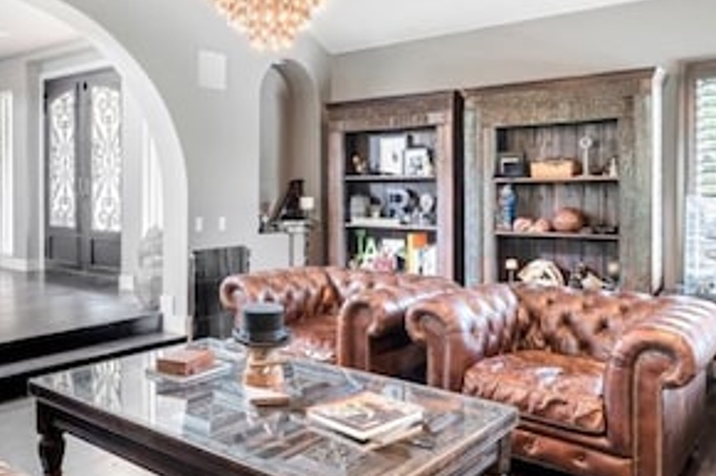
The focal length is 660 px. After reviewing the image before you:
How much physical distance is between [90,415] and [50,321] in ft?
9.29

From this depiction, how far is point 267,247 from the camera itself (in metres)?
6.04

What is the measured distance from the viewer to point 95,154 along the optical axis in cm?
780

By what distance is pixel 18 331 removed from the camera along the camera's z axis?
183 inches

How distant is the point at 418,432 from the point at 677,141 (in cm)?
354

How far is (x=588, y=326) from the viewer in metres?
3.84

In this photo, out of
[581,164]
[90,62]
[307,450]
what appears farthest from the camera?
[90,62]

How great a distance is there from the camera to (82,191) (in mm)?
7913

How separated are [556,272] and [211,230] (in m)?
2.71

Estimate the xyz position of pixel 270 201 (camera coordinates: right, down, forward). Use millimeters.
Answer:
(-923, -388, 6637)

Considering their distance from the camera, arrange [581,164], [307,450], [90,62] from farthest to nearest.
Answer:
[90,62] → [581,164] → [307,450]

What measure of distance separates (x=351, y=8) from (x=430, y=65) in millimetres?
869

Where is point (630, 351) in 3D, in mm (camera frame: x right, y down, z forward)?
(1089, 452, 2958)

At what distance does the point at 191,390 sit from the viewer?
9.04 feet

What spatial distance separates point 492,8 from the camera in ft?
17.8

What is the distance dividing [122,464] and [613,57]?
436 centimetres

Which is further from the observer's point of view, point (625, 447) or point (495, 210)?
point (495, 210)

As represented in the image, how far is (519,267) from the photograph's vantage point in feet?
18.2

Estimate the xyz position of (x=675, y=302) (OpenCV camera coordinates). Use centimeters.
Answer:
(153, 30, 357)

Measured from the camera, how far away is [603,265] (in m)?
5.32

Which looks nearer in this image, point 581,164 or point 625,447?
point 625,447

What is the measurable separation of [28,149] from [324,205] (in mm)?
4540

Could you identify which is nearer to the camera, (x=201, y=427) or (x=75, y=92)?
(x=201, y=427)
